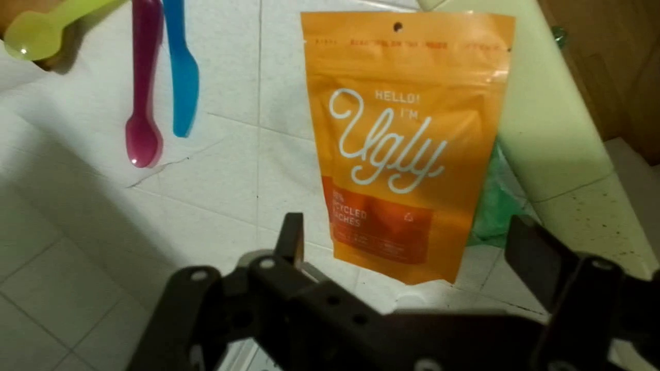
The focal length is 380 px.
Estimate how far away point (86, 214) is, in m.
0.454
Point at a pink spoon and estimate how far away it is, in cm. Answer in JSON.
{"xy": [145, 87], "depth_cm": 32.3}
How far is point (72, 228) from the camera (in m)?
0.477
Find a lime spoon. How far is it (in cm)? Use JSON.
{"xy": [38, 33], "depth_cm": 29.7}
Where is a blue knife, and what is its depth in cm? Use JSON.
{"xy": [184, 87], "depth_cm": 31.5}
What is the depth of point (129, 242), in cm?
46.1
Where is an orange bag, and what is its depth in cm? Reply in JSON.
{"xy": [402, 139], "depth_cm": 25.2}
